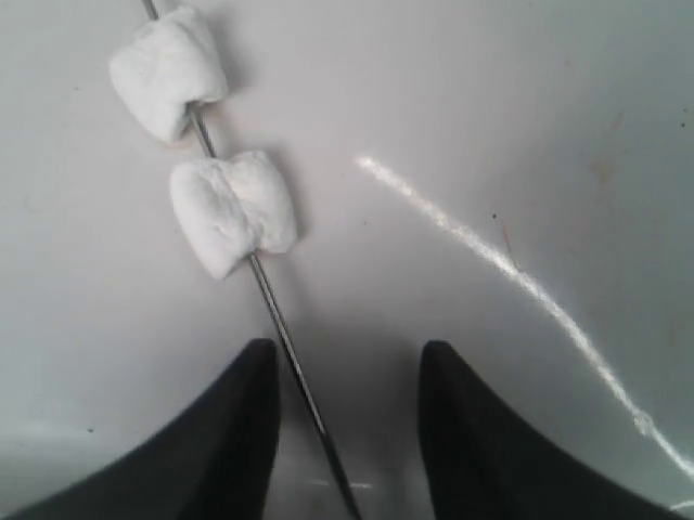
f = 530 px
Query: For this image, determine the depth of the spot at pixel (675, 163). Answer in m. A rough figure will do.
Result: 0.14 m.
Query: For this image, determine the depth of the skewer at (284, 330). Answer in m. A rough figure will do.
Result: 0.13 m.
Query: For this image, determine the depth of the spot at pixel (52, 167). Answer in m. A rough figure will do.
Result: 0.13 m.
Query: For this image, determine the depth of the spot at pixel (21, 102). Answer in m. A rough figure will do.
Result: 0.13 m.
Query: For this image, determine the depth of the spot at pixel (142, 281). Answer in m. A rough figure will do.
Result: 0.13 m.
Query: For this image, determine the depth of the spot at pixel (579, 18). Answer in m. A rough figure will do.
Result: 0.15 m.
